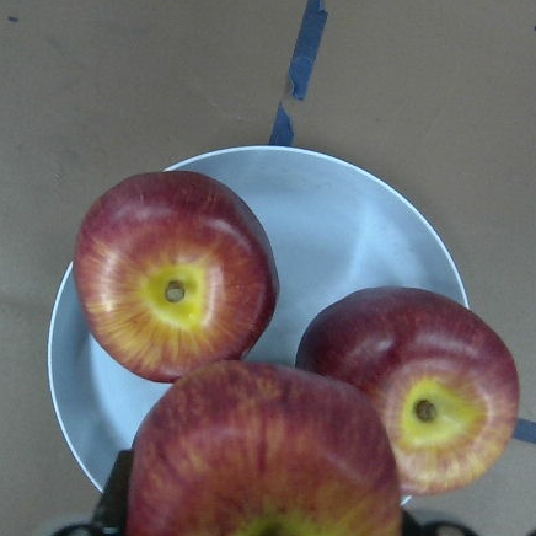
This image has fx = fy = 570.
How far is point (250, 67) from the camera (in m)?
0.25
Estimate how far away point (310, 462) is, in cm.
10.8
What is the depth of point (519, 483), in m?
0.27
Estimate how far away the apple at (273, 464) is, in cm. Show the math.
True span ≈ 5.4 cm
Opposite edges: (133, 464), (395, 464)
Span in the image = 395 − 133 = 262 px
Depth = focal length × true span ÷ span in the image = 570 × 5.4 ÷ 262 = 11.7 cm
